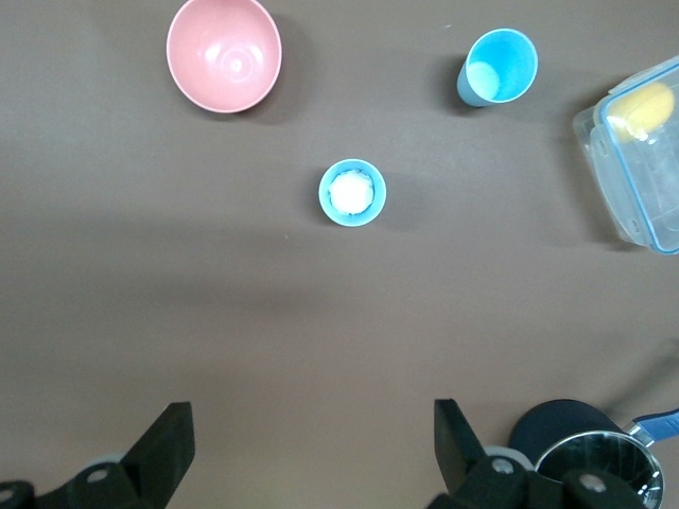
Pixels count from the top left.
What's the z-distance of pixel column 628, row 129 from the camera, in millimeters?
~466 millimeters.
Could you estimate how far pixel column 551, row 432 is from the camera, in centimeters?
~52.7 centimeters.
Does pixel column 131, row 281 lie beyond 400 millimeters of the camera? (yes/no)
Yes.
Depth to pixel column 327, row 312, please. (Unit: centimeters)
~57.7 centimeters.
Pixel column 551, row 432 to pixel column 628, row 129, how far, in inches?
~15.1 inches.
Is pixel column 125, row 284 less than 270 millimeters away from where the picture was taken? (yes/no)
No.
